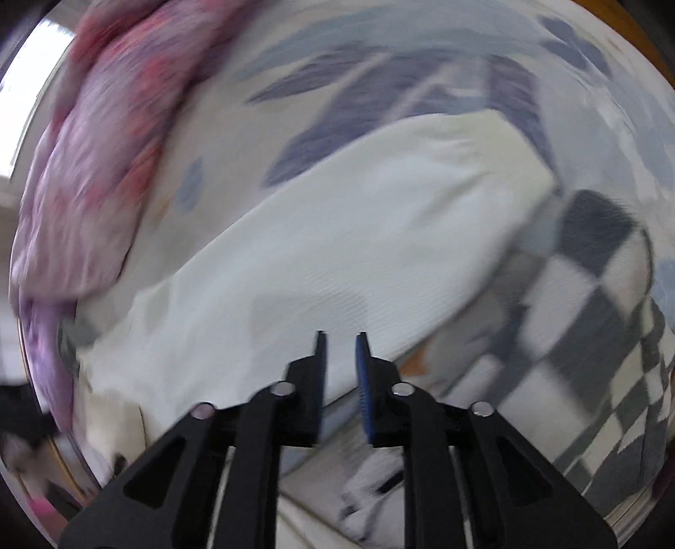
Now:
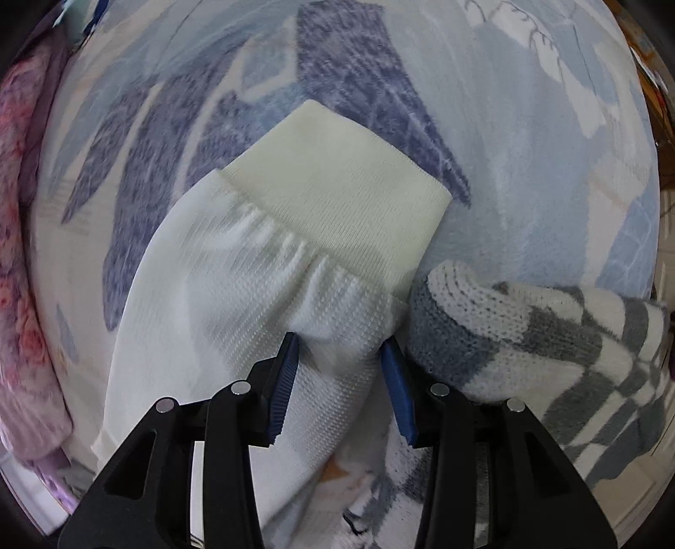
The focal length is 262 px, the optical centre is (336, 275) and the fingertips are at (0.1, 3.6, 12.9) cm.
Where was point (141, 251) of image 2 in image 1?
[345, 139]
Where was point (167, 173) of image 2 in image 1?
[380, 107]
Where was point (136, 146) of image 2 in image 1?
[355, 82]
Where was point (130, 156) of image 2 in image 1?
[347, 85]
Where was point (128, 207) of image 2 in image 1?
[334, 114]
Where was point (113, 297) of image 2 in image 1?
[286, 164]
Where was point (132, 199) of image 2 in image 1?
[340, 110]
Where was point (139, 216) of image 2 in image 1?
[346, 121]
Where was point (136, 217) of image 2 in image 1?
[341, 121]
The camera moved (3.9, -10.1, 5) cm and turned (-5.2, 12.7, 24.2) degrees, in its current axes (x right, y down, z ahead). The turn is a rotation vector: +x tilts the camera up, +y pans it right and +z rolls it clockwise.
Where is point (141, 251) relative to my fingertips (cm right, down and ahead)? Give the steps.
Same point in image 1: (345, 139)
Lens distortion: too large to triangulate
Depth: about 14.2 cm
Right of the camera: about -13.4 cm
Down from the camera: about -1.7 cm
From the fingertips = (right, down, depth) - fingertips = (-13.4, -1.7, 14.2) - (0.1, 3.6, 12.9) = (-13.5, -5.3, 1.3) cm
Would closing now pinch that exact spot? no
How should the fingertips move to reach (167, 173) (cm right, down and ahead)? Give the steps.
Same point in image 1: (380, 107)
Lens distortion: too large to triangulate
Depth: about 13.6 cm
Right of the camera: about -11.1 cm
Down from the camera: about -6.7 cm
From the fingertips = (right, down, depth) - fingertips = (-11.1, -6.7, 13.6) - (0.1, 3.6, 12.9) = (-11.2, -10.3, 0.7) cm
Would closing now pinch that exact spot? no
